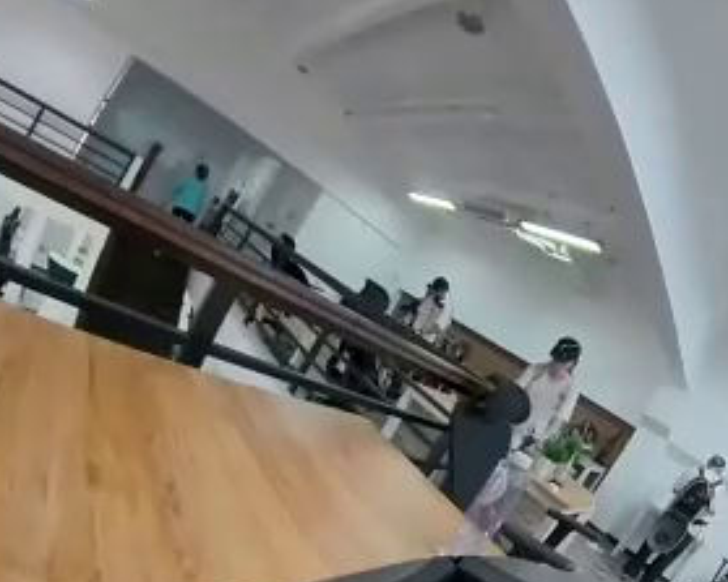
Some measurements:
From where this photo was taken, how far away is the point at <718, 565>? 2.38m
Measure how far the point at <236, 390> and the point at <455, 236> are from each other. 6.23m
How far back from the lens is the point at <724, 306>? 3.22m
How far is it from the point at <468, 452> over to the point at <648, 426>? 3.93m
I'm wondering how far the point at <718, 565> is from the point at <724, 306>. 2.92m
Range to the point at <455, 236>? 6.67m
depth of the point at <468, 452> 1.22m
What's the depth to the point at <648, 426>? 3.63m
